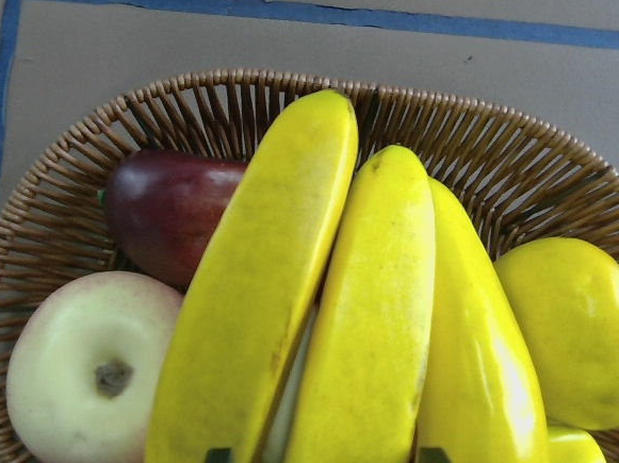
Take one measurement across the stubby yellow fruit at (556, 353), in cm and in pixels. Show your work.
Physical size: about 7.4 cm
Endpoints: (556, 237), (556, 424)
Apparent size = 424 - 237 = 187 px
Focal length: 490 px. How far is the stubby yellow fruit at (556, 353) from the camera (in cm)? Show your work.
Depth = focal length * physical size / apparent size = 490 * 7.4 / 187 = 19.4 cm
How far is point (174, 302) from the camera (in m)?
0.20
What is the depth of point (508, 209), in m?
0.25
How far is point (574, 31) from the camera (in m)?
0.26
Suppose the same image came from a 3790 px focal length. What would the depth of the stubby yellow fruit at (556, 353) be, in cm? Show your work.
Depth = focal length * physical size / apparent size = 3790 * 7.4 / 187 = 150.0 cm
